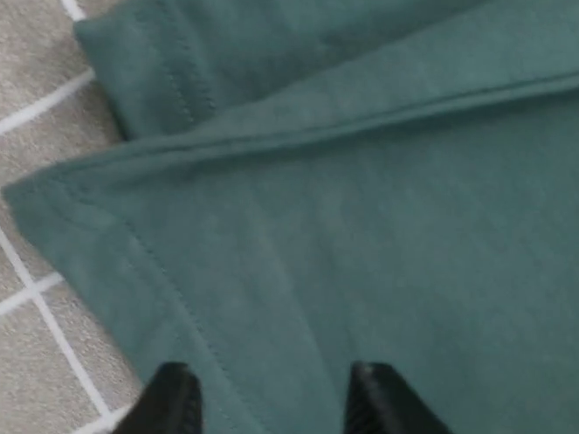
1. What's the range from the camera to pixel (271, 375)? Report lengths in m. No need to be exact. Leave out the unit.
0.19
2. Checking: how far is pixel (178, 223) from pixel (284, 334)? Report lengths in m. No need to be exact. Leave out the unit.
0.04
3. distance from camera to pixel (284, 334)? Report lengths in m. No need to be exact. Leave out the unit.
0.19
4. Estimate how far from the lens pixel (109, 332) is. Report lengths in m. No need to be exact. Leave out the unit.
0.20
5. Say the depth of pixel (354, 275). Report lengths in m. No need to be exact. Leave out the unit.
0.18
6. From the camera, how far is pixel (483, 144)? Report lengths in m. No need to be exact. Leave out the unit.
0.17
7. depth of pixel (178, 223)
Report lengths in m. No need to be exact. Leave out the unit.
0.19
